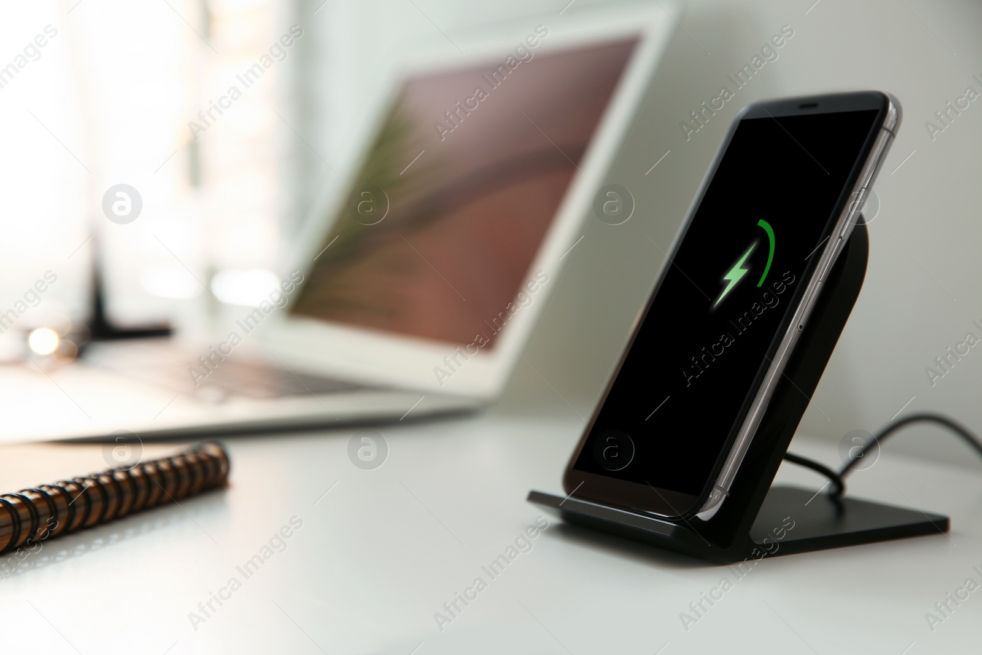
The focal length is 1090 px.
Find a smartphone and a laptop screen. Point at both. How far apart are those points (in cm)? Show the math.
Smartphone: pixel (731, 304), depth ≈ 34.5 cm
Laptop screen: pixel (461, 193), depth ≈ 67.1 cm
Difference across the image ≈ 12.1 cm
Depth difference = 67.1 - 34.5 = 32.6 cm
Distance = sqrt(difference across the image^2 + depth difference^2) = sqrt(12.1^2 + 32.6^2) = 34.8 cm
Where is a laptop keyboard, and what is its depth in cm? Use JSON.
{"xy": [216, 378], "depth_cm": 57.0}
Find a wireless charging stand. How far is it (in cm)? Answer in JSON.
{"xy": [751, 487], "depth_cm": 32.3}
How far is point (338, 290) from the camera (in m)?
0.715
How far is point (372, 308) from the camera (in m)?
0.685
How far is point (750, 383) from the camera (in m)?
0.329
